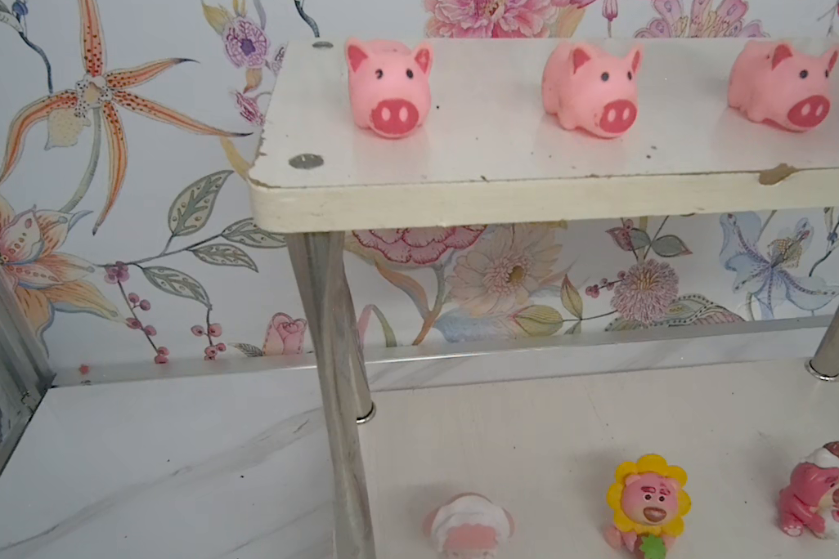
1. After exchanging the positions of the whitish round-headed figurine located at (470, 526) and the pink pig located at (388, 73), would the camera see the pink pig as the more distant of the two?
yes
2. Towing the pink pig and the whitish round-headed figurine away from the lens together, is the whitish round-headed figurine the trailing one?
no
